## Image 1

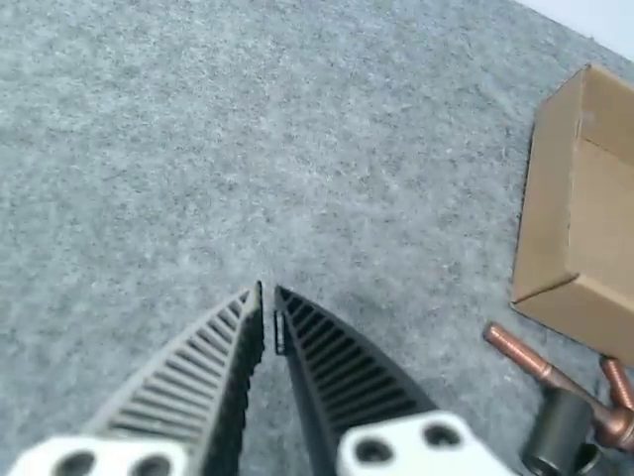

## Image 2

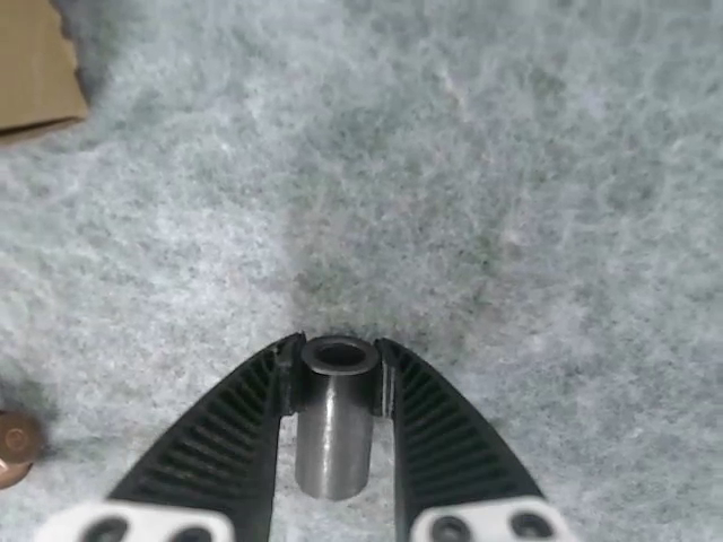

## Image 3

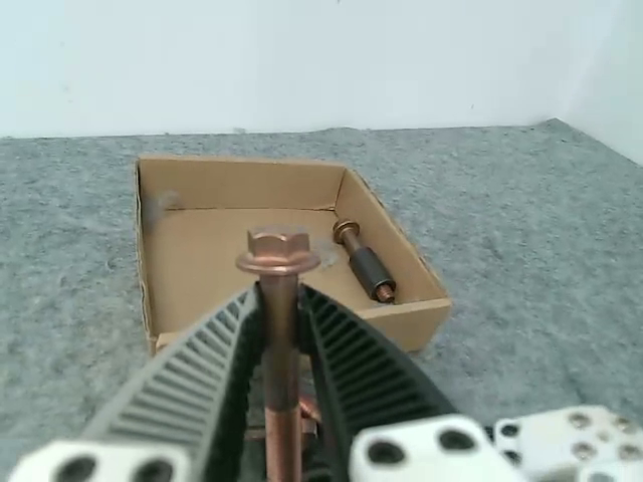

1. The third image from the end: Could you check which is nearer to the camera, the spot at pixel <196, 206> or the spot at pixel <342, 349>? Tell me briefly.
It looks like the spot at pixel <342, 349> is nearer.
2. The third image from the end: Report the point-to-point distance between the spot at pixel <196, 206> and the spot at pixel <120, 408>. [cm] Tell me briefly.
About 15.7 centimetres.
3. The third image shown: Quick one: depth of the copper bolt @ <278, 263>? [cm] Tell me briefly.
It's roughly 12.2 centimetres from the lens.
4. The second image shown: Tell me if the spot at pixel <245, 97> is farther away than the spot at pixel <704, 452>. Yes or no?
no
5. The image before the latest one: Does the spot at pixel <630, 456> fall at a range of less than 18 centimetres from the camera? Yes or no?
yes
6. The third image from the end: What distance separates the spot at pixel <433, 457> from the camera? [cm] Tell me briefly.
It's 6.9 centimetres away.
